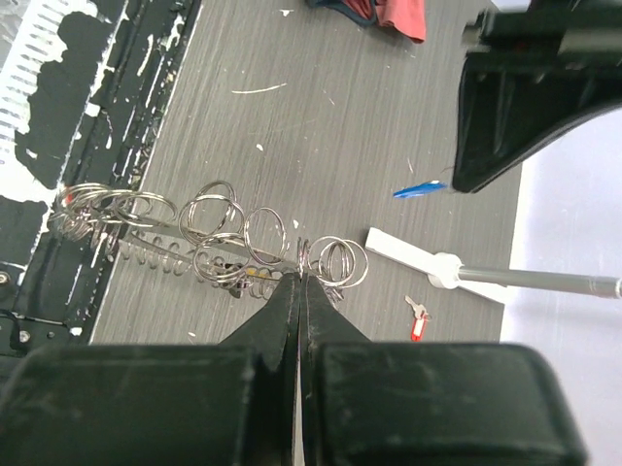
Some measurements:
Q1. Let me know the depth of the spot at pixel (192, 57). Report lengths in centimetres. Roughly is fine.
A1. 43 centimetres

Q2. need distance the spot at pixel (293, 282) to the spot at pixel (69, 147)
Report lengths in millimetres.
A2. 331 millimetres

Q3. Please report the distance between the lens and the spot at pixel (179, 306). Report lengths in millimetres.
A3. 412 millimetres

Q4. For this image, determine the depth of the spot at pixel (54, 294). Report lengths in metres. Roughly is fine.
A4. 0.35 metres

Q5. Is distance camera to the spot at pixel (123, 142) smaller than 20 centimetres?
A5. nope

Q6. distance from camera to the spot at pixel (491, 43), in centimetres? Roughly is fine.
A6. 19 centimetres

